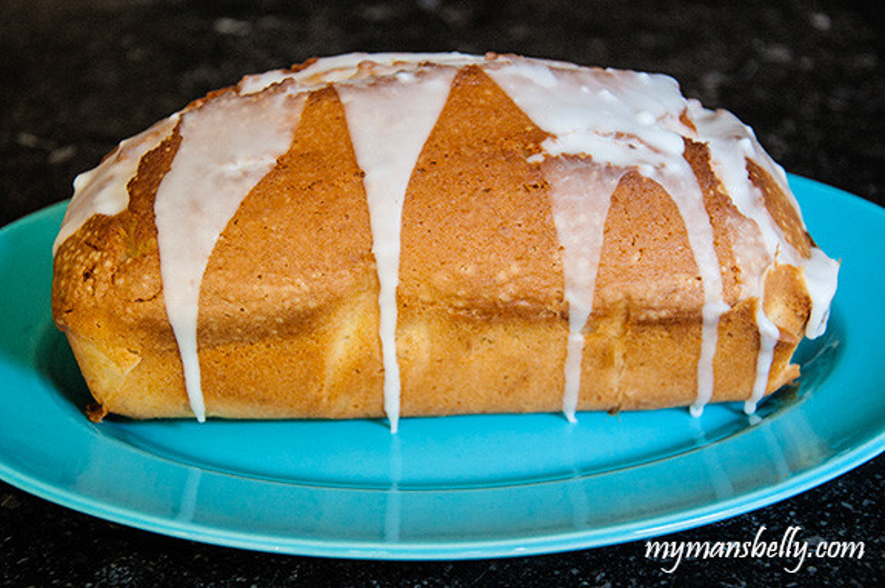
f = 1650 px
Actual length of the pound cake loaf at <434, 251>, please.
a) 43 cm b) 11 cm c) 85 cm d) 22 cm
d
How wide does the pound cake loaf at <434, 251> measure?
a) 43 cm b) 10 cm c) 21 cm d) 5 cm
b
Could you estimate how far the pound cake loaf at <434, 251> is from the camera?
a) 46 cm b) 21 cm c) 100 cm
a
